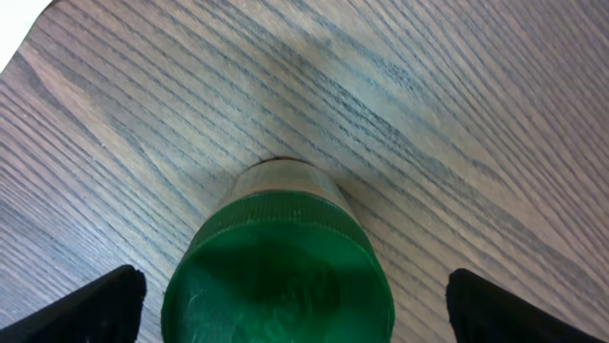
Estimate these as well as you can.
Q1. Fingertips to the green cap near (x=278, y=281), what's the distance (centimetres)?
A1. The fingertips are 1.5 centimetres from the green cap near (x=278, y=281).

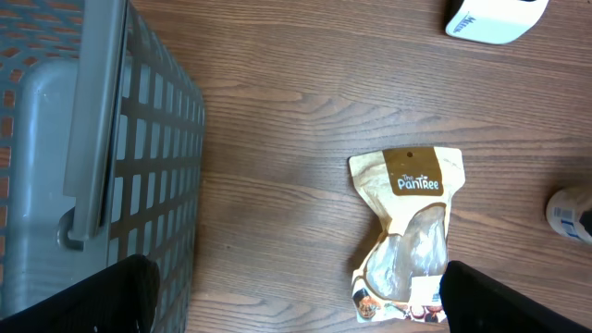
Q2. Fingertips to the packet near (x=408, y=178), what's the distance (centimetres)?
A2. The fingertips are 31.3 centimetres from the packet near (x=408, y=178).

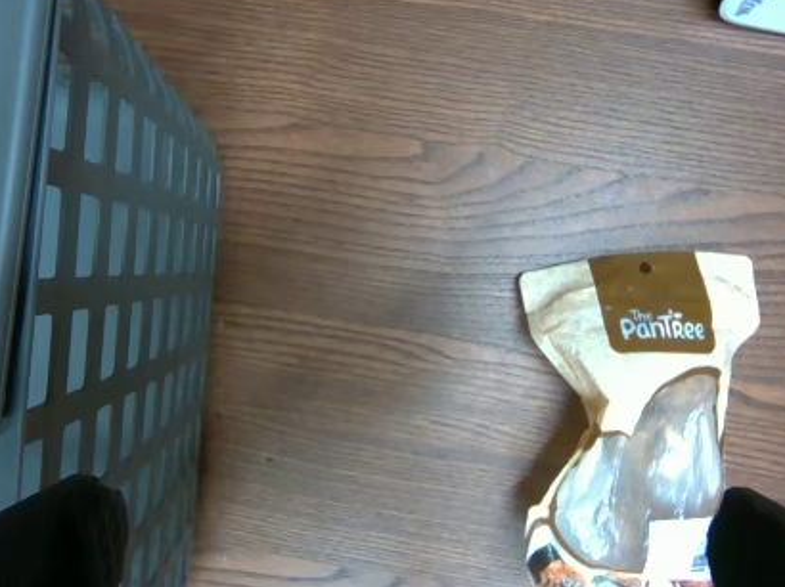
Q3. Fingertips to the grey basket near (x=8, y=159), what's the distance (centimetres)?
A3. The fingertips are 12.5 centimetres from the grey basket near (x=8, y=159).

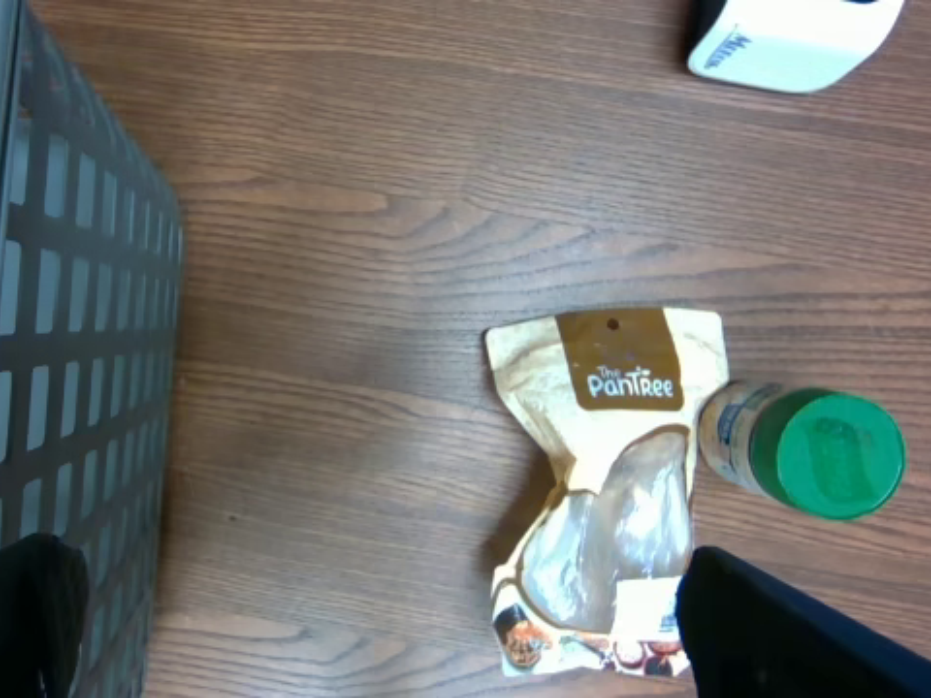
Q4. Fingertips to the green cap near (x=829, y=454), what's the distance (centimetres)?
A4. The fingertips are 32.4 centimetres from the green cap near (x=829, y=454).

